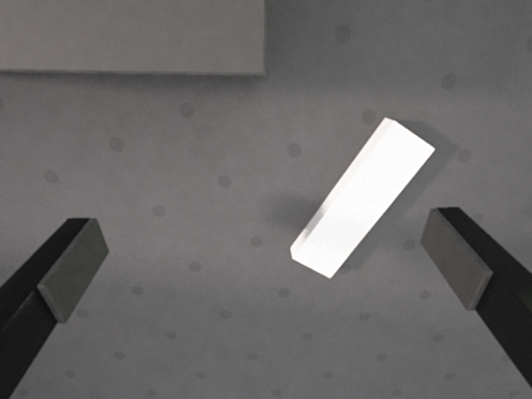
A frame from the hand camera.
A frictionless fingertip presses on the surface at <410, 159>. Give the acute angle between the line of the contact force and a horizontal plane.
about 90°
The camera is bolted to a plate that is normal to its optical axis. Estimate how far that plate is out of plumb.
about 68°
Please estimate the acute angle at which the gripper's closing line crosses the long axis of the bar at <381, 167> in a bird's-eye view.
about 57°
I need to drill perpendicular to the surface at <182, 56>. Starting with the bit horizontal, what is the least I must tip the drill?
about 90°
